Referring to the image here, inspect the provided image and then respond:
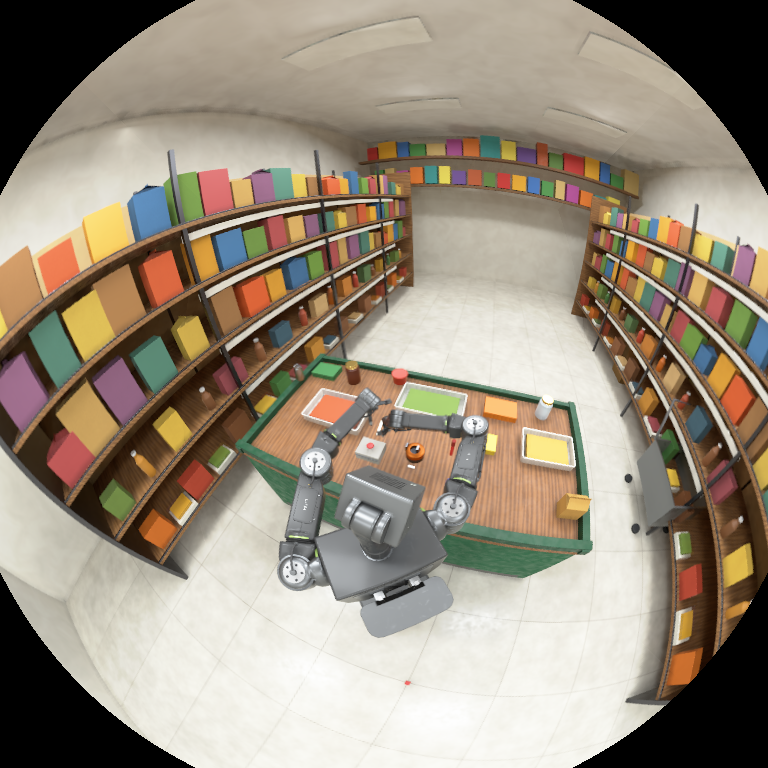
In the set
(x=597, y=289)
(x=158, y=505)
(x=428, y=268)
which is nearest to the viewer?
(x=158, y=505)

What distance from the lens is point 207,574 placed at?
132.8 centimetres

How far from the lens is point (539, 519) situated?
98.5 cm

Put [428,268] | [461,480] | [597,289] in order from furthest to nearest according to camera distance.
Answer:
[428,268] > [597,289] > [461,480]

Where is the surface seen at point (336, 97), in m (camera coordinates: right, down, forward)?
(-0.660, -3.981, 1.920)

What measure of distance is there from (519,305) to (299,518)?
552.7 centimetres

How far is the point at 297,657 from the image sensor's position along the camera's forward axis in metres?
0.933

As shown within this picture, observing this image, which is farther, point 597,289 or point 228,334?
point 597,289

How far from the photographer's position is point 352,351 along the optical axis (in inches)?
142.80

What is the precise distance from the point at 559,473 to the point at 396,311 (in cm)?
397.2

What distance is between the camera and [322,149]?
3410mm

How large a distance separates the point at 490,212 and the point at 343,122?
12.758 feet

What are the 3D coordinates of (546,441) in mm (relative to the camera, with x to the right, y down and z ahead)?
(969, 343, 1301)

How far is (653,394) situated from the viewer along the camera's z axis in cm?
170.8

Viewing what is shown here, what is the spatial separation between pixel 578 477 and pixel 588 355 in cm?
328.4

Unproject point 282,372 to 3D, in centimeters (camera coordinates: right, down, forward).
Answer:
(-101.4, -11.5, 243.9)

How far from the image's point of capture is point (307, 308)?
2962 millimetres

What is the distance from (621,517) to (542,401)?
5.184 feet

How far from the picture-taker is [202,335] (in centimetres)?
143.7

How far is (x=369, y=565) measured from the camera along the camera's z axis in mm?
461

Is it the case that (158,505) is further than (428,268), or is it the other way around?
(428,268)

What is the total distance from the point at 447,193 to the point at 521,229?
1.996 meters
